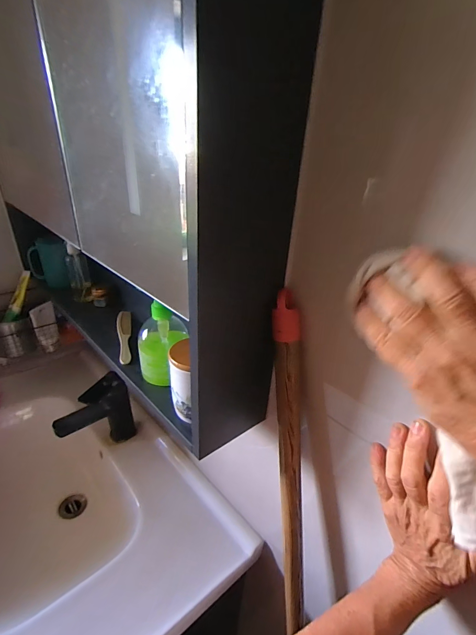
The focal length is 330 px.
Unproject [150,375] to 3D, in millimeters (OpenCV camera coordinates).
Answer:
(-125, 85, 468)

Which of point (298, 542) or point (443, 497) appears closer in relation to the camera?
point (443, 497)

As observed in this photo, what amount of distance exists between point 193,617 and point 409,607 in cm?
36.1

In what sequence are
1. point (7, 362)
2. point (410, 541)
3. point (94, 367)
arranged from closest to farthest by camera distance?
point (410, 541) → point (7, 362) → point (94, 367)

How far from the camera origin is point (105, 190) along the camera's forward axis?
373mm

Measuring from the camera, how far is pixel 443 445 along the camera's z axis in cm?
24.8

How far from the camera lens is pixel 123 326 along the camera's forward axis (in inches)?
24.53

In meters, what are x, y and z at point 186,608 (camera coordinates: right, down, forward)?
(-0.077, 0.433, 0.455)

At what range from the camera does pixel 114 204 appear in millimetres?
364

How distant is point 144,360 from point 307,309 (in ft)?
0.809

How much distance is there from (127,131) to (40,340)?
66.9cm

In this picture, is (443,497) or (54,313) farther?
(54,313)

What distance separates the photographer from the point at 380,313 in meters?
0.262

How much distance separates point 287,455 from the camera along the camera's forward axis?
37.5 centimetres

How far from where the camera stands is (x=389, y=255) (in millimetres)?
252

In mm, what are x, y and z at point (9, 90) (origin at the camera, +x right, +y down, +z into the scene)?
(-530, -521, 829)

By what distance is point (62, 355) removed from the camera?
3.149 feet

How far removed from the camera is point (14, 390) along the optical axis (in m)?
0.831

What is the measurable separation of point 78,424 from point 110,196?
1.580 feet

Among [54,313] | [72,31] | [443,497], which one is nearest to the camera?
[443,497]

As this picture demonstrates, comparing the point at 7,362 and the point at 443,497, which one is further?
the point at 7,362

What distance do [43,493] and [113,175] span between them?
0.719 m
